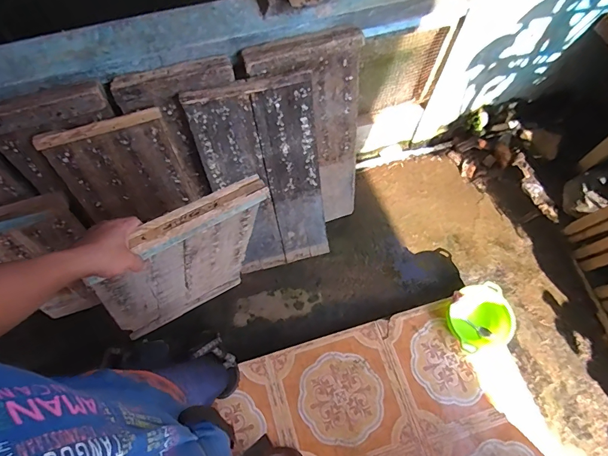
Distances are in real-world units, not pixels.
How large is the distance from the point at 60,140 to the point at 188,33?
0.417 m

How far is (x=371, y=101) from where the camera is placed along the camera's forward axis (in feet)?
4.812

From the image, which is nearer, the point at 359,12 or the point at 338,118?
the point at 359,12

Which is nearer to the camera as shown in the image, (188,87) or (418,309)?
(188,87)

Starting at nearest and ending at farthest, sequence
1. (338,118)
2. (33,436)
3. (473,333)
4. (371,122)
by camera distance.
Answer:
1. (33,436)
2. (338,118)
3. (473,333)
4. (371,122)

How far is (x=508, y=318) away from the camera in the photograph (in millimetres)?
1336

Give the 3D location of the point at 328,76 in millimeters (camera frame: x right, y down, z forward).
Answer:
(69, -422, 1082)

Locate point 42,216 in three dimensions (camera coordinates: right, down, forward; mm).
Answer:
(-745, -31, 1101)

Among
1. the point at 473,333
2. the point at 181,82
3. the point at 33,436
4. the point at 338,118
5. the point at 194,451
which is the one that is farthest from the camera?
the point at 473,333

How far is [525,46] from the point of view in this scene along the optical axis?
53.86 inches

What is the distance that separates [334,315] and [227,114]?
0.812 m

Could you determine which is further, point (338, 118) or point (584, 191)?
point (584, 191)

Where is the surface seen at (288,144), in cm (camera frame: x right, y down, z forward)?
(-4.8, -25.4, 117.9)

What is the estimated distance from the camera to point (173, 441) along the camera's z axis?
13.43 inches

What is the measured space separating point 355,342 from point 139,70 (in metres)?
1.074

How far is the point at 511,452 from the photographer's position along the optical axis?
1.230 meters

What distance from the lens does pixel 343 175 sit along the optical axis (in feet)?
4.802

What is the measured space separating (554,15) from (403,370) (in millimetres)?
1273

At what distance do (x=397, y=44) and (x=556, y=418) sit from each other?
136.5 centimetres

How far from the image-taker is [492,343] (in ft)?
4.384

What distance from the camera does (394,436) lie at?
1.238m

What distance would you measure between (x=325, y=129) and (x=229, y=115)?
12.85 inches

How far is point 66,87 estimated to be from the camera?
3.098ft
